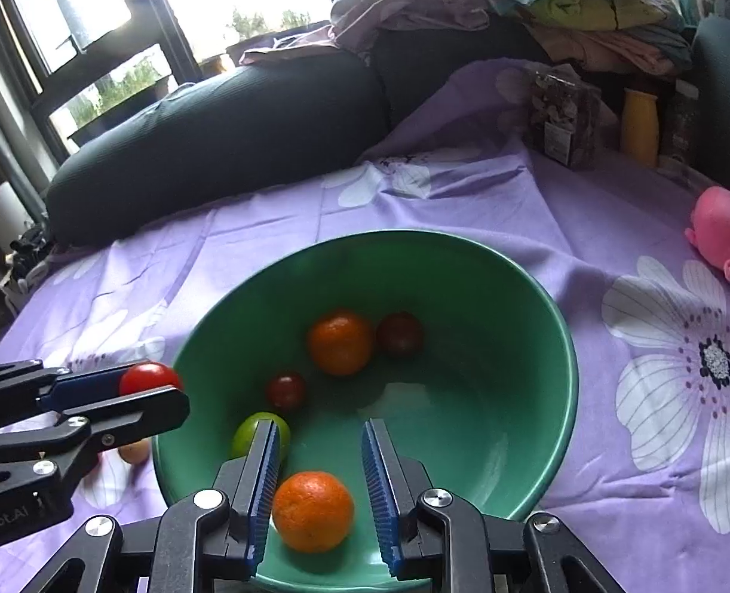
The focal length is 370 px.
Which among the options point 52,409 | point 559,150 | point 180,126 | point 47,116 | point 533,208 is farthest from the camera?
point 47,116

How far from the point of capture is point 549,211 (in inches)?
12.61

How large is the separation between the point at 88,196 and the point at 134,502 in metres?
0.654

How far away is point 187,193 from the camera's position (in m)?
0.569

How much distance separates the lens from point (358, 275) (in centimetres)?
24.6

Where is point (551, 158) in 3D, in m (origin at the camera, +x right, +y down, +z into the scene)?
(0.259, -0.193, 0.437)

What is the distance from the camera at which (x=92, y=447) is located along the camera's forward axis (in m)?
0.087

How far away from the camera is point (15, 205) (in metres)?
0.819

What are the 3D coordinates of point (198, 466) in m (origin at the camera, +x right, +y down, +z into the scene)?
(-0.085, 0.088, 0.162)

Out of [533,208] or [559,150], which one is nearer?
[533,208]

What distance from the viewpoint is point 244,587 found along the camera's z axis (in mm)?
126

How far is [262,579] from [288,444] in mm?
115

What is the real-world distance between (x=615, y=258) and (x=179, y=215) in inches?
24.57

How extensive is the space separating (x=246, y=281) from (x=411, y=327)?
0.110 metres

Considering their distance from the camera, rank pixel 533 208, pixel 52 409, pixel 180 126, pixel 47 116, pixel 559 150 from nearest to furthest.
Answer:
pixel 52 409, pixel 533 208, pixel 559 150, pixel 180 126, pixel 47 116

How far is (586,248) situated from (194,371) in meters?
0.339

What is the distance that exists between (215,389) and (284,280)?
8.3cm

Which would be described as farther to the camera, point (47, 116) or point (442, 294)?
point (47, 116)

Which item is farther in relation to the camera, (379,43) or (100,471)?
(379,43)

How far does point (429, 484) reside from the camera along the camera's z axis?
8.4cm

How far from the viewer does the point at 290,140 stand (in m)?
0.537

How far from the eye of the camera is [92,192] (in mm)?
571

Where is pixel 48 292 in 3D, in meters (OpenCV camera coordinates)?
(-0.588, -0.026, 0.506)
